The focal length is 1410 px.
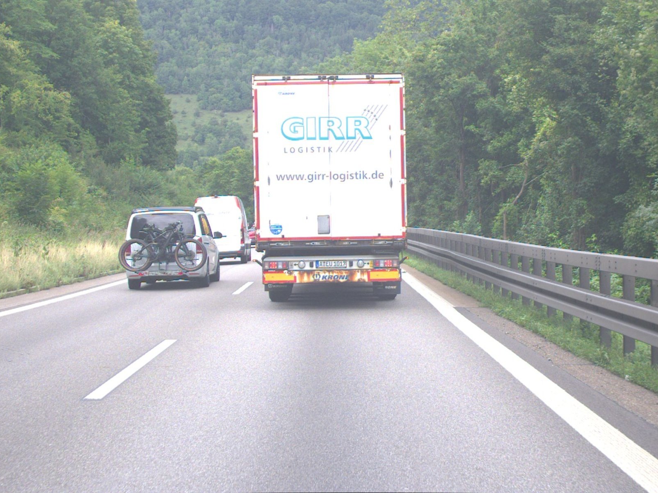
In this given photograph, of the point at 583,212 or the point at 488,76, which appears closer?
the point at 583,212

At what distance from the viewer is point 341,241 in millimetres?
22953

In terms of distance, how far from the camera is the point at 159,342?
17.6m

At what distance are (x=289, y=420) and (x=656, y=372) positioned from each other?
4.12m

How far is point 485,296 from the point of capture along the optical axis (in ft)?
88.4

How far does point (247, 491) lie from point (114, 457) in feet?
5.06

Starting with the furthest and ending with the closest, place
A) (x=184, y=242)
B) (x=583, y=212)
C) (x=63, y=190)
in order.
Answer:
(x=63, y=190), (x=583, y=212), (x=184, y=242)

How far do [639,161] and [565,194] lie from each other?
628cm

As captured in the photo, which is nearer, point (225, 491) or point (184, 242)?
point (225, 491)

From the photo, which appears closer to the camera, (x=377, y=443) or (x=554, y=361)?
(x=377, y=443)

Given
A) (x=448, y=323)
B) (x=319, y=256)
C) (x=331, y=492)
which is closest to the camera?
(x=331, y=492)

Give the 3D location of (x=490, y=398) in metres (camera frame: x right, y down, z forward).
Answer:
(1.39, 1.30, 12.11)

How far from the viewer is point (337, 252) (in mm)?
26801

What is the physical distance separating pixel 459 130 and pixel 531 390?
58386 mm

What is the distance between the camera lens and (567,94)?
1821 inches

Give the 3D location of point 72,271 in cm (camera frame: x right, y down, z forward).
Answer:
(-682, 66, 3762)

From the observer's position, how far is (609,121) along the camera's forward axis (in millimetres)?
44043

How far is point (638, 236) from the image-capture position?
135 ft

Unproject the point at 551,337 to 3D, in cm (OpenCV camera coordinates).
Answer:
(296, 120, 1867)

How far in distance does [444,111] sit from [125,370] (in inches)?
2258

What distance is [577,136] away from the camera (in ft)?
162

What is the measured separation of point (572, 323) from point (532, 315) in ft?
8.48

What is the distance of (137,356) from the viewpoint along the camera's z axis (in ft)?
51.3
